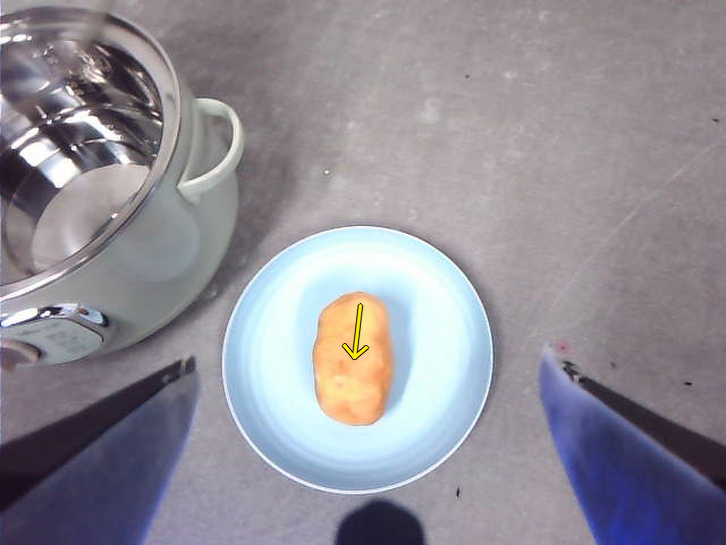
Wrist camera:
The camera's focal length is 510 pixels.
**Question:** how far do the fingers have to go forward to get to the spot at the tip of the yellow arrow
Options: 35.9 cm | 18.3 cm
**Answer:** 18.3 cm

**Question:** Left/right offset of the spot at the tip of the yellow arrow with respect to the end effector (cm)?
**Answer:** Left: 1.1 cm.

